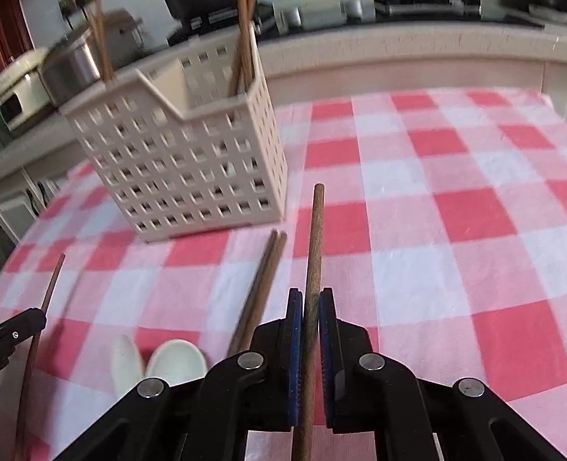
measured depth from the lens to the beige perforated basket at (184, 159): 22.2 cm.
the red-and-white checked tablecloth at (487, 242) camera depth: 19.1 cm.
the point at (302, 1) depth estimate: 79.0 cm.
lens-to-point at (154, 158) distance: 22.1 cm.
